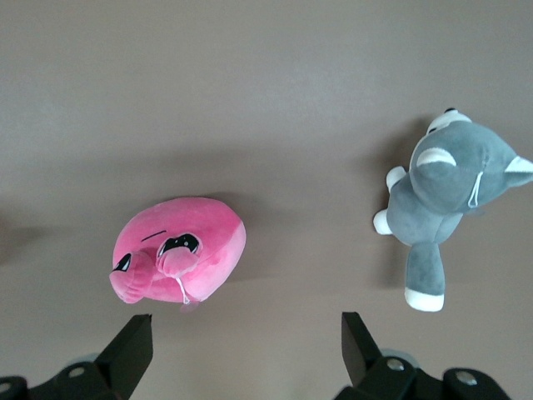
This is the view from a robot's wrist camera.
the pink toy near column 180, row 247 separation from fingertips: 20 cm.
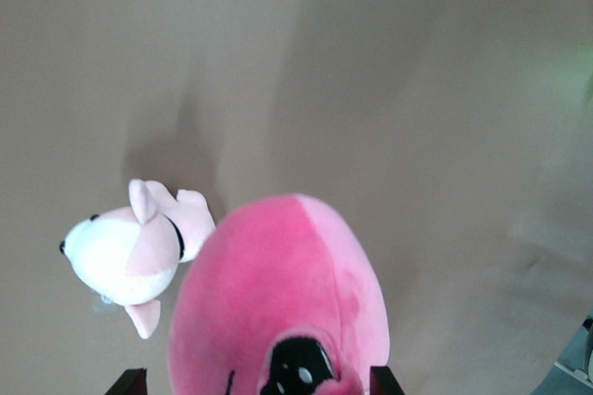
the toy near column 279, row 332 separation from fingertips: 2 cm.
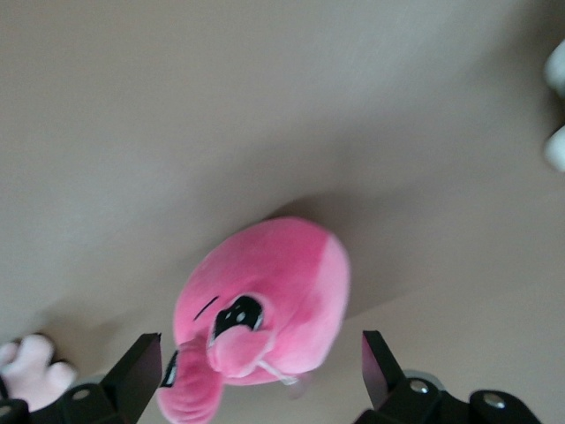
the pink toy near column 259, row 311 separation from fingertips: 7 cm.
